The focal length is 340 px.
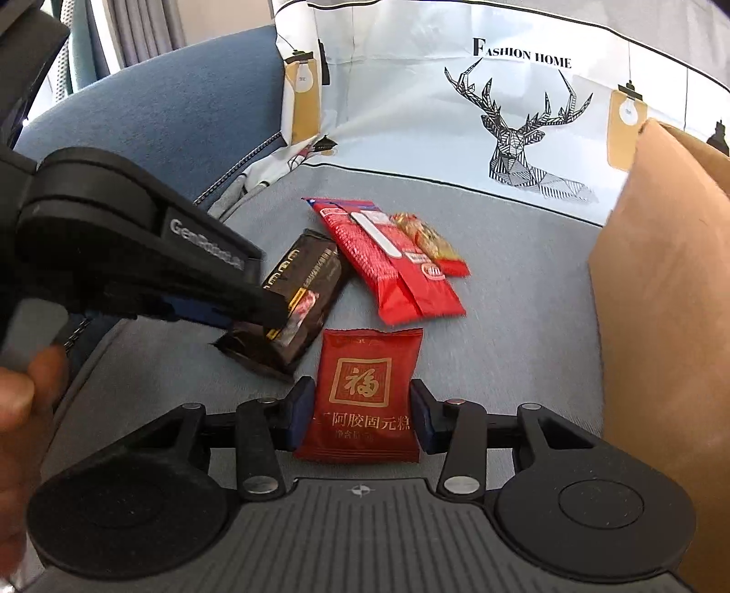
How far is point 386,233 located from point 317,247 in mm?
48

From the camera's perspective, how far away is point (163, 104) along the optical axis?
0.202m

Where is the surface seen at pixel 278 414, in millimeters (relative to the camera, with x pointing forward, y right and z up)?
(93, -24, -31)

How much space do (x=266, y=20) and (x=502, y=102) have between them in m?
0.553

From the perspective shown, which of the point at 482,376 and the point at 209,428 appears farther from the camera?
the point at 482,376

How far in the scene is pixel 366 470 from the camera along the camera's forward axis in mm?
146

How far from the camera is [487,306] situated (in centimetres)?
20.9

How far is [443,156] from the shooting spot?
34.5 cm

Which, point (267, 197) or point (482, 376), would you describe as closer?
point (482, 376)

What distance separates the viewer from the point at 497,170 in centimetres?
32.5

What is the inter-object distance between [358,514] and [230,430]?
0.158ft

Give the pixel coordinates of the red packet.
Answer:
(367, 392)

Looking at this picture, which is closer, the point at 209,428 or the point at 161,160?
the point at 209,428

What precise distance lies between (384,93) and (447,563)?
17.98 inches

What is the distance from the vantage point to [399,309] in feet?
0.601

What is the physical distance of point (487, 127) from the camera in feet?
1.143

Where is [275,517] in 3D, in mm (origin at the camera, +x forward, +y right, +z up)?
(48, -14, -35)

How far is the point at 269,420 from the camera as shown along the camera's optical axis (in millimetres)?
90
